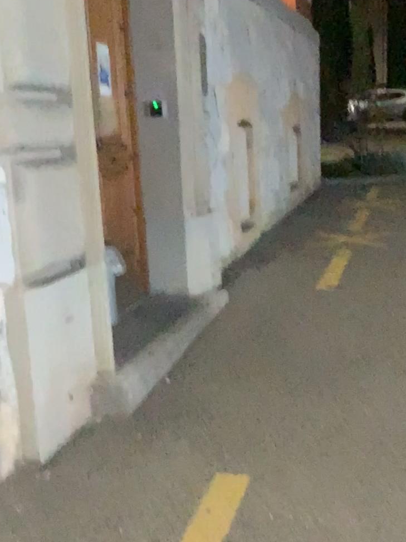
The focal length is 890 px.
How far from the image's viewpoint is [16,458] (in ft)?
11.9

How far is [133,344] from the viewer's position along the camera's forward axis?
195 inches

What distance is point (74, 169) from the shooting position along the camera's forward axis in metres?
4.17

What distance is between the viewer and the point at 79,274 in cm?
423

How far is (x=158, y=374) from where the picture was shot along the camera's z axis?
4.66 m

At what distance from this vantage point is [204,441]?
385cm

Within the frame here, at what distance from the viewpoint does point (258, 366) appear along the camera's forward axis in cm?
478

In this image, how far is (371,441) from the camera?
149 inches

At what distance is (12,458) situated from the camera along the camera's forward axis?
3589 millimetres
